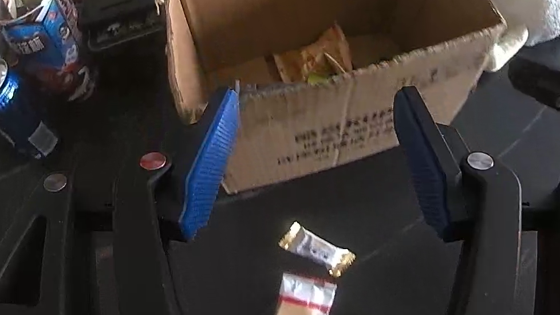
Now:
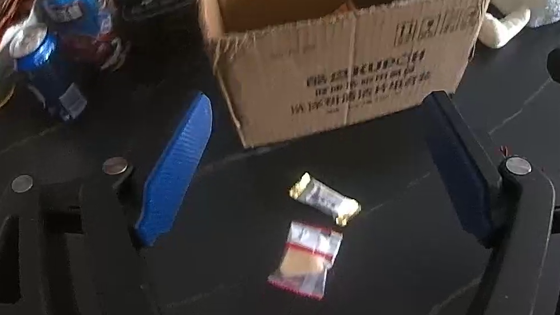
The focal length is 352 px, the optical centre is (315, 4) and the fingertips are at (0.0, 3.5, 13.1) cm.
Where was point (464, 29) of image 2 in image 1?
[468, 71]
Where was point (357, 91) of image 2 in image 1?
[349, 139]
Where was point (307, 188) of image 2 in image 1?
[297, 238]
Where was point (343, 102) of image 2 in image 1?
[333, 150]
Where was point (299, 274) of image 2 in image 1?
out of view
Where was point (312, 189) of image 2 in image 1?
[303, 239]
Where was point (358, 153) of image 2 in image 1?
[350, 197]
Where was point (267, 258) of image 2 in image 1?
[261, 311]
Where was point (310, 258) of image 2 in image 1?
[305, 310]
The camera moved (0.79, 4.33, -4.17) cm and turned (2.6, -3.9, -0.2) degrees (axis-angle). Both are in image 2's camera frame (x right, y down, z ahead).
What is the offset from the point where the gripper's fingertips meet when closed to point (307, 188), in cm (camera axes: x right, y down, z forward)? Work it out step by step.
Same point in image 1: (297, 238)
Lens distortion: too large to triangulate
Estimated depth: about 27.6 cm
Right of the camera: about -0.7 cm
Down from the camera: about 15.9 cm
Offset = (right, down, depth) - fingertips = (-0.7, 15.9, 27.6) - (0.0, 3.5, 13.1) = (-0.7, 12.4, 14.5) cm
Would closing now pinch that exact spot? no
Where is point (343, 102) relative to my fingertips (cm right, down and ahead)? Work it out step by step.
Same point in image 1: (333, 150)
Lens distortion: too large to triangulate
Estimated depth: about 30.4 cm
Right of the camera: about 2.5 cm
Down from the camera: about 8.7 cm
Offset = (right, down, depth) - fingertips = (2.5, 8.7, 30.4) - (0.0, 3.5, 13.1) = (2.5, 5.2, 17.3) cm
Would closing now pinch that exact spot? no
